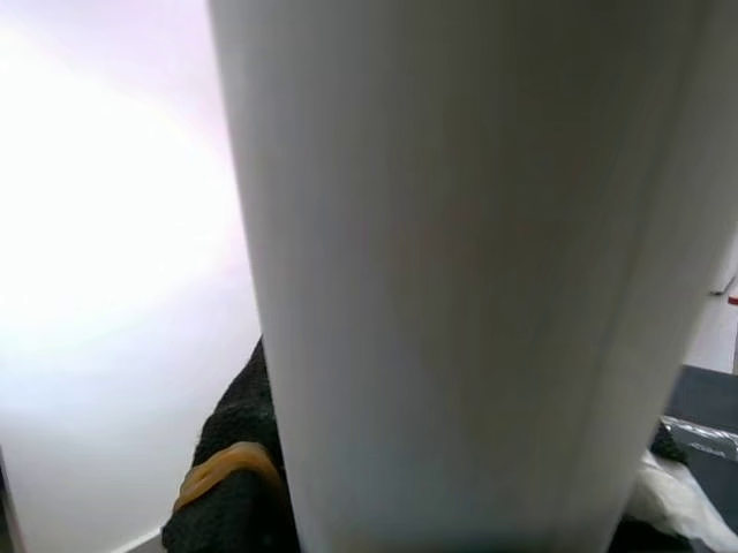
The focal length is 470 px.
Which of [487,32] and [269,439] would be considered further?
[269,439]

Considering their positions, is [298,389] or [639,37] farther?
[298,389]

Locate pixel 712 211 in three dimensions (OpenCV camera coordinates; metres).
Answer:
(0.040, -0.007, 0.054)

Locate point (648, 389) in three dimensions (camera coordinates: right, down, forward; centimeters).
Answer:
(3.6, 1.6, 6.0)

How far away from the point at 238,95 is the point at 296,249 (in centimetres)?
1.9

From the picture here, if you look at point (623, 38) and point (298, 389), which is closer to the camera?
point (623, 38)

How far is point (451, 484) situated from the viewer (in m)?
0.06

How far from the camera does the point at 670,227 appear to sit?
4.9 cm

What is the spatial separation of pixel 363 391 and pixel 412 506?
0.02 meters

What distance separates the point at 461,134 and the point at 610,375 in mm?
33

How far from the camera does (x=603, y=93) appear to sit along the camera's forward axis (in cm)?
4.4

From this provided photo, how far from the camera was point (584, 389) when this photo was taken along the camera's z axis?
0.06 meters

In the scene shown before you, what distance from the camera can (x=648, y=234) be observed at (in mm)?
49

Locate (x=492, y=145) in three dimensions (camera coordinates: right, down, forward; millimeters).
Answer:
(12, -12, 46)

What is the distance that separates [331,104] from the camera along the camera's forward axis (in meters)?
0.05

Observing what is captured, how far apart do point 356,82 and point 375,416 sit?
0.04m

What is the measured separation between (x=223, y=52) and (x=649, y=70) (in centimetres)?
4.7

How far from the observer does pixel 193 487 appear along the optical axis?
67mm

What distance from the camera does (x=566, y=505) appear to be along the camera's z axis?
0.06 metres

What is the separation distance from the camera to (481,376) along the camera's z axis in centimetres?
5.5
